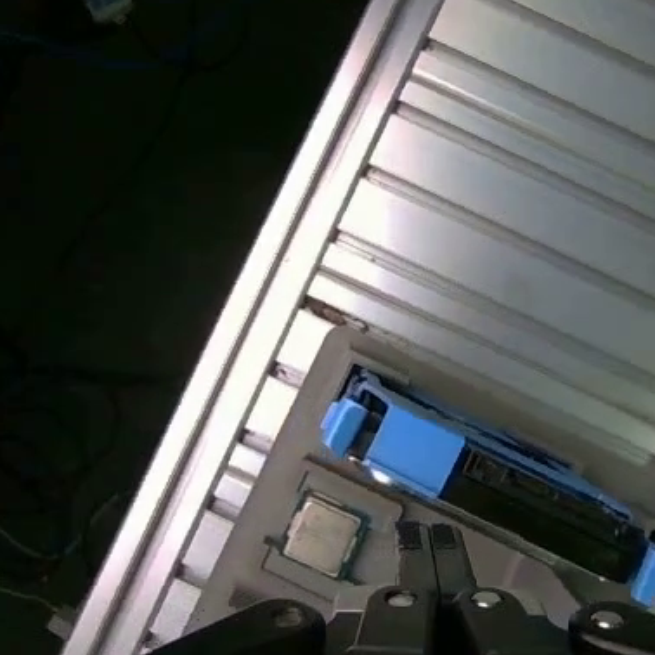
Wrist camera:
Query: Could you tell me the width of the processor chip? (in centimeters)
Result: 3.7 cm
Query: checking depth order, the grey fixture plate or the disk nearer the camera?
Result: the disk
